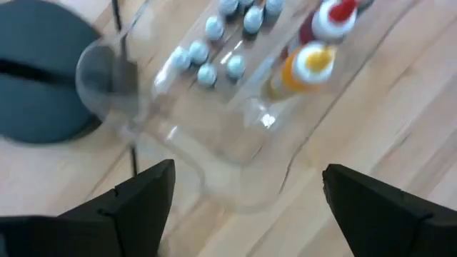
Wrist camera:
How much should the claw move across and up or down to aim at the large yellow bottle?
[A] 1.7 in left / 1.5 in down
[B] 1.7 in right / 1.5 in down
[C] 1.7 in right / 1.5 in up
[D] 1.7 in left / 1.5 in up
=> [C]
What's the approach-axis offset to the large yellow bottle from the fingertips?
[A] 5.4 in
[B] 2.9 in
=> [B]
